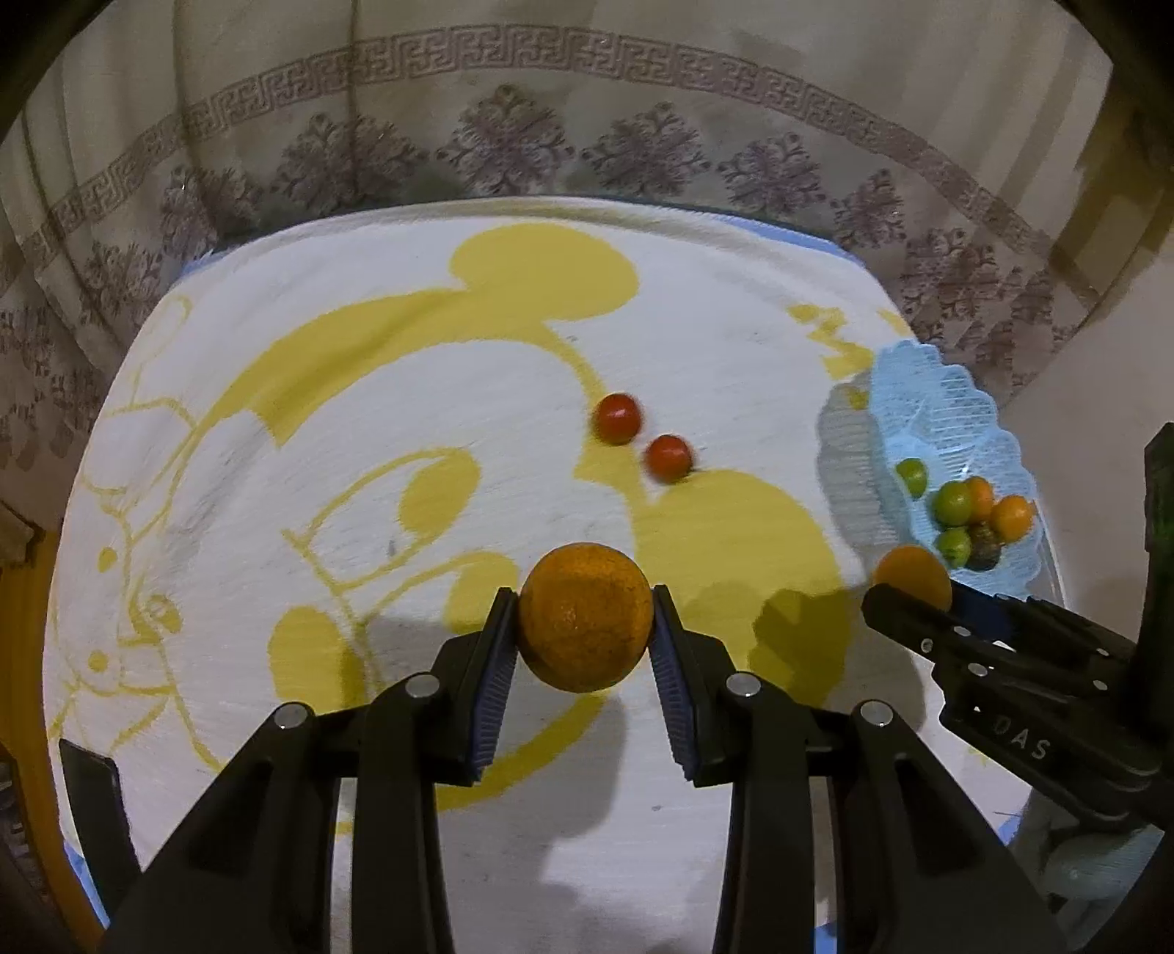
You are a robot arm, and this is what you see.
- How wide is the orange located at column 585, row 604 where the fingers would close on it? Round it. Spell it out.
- three centimetres
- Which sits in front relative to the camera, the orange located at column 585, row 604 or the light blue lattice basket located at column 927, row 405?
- the orange
